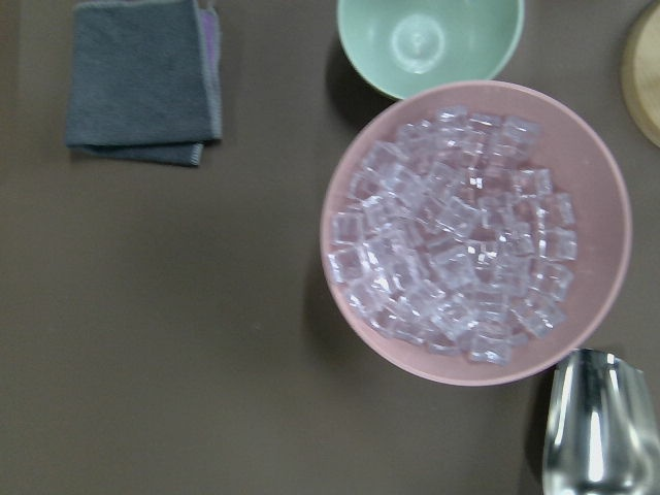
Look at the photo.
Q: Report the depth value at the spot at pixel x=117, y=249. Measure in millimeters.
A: 408 millimeters
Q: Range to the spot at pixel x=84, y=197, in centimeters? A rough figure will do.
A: 41 centimeters
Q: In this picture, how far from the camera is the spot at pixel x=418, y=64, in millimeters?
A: 385 millimeters
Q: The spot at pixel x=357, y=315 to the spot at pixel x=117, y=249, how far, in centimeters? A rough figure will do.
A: 22 centimeters
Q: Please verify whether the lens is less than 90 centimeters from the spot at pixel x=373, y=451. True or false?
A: True
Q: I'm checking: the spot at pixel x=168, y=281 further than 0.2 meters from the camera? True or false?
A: True
